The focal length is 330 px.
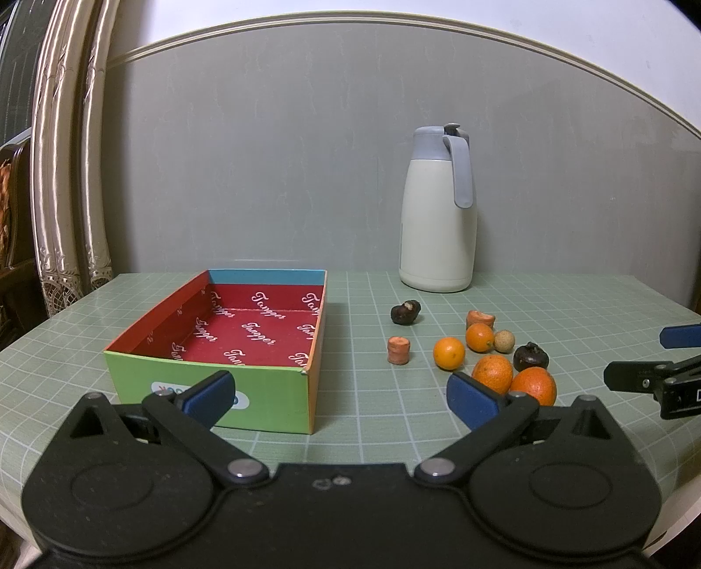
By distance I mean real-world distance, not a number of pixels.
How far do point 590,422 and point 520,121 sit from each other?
703 millimetres

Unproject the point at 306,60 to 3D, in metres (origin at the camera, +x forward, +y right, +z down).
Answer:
(0.525, -0.075, -0.475)

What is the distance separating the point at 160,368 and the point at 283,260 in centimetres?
47.8

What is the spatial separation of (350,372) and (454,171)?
304mm

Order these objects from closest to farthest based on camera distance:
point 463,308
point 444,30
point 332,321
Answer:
point 332,321 < point 463,308 < point 444,30

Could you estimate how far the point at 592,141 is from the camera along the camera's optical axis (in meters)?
0.547

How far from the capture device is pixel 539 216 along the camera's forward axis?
616 mm

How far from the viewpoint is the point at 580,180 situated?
581 mm

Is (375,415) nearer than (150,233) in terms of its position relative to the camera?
Yes

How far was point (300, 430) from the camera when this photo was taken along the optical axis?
0.219 meters

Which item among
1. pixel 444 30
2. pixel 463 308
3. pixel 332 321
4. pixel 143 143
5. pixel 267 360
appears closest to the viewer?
pixel 267 360

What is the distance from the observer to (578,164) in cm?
57.0

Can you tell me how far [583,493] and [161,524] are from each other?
7.7 cm

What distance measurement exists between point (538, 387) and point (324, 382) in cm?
18.4

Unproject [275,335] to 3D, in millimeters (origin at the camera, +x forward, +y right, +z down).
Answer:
(367, -78, 44)

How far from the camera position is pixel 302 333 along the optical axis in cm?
37.2

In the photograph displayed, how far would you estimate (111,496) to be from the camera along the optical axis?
4.1cm

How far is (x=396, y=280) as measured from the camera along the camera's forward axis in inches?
22.69

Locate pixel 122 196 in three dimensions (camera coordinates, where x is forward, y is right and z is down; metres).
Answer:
(0.609, -0.520, -0.237)

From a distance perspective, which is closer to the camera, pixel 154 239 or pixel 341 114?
pixel 341 114

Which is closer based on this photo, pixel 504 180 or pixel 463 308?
pixel 463 308

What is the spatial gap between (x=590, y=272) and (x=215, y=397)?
86.9cm

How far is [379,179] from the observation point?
60.4 centimetres
